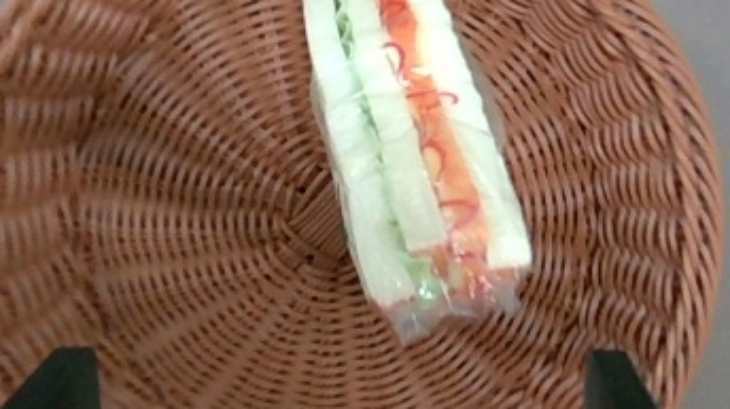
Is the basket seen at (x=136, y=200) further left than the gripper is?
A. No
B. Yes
B. Yes
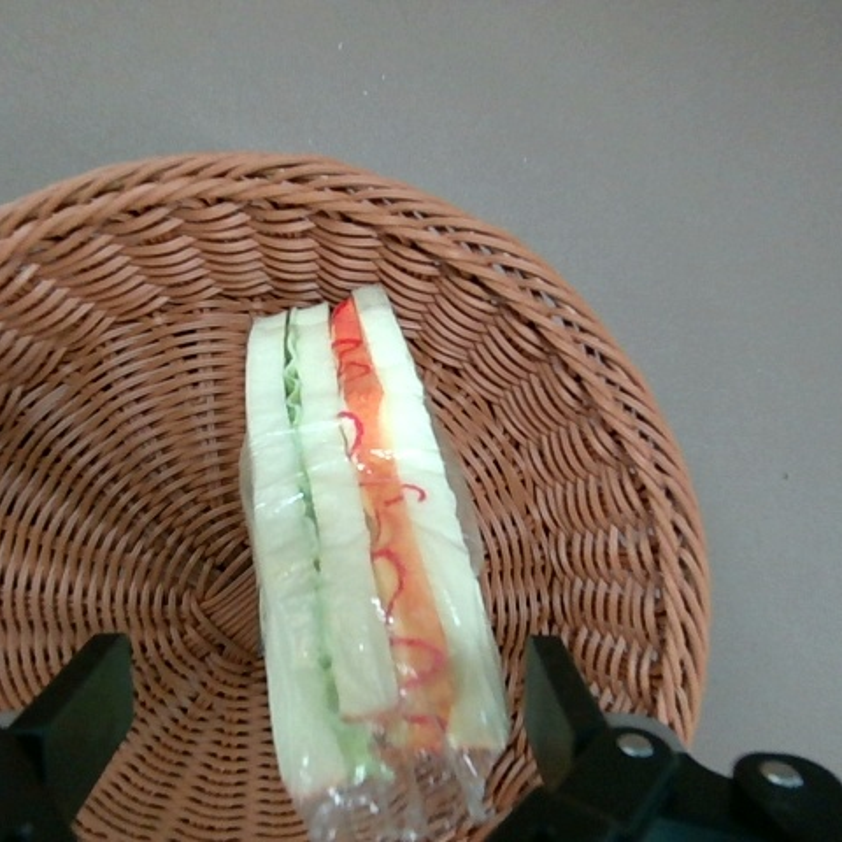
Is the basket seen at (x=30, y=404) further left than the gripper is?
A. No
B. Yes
B. Yes
